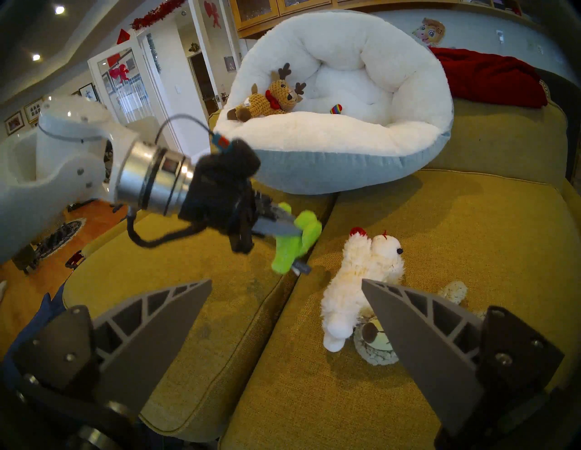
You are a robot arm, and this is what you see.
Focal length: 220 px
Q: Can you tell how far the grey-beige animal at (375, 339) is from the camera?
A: 19.5 cm
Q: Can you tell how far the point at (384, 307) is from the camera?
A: 8.8 cm
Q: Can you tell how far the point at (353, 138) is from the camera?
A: 34.3 cm
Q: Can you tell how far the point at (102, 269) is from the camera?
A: 45.8 cm
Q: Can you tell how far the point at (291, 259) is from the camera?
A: 30.8 cm
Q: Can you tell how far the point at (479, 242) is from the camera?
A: 30.4 cm
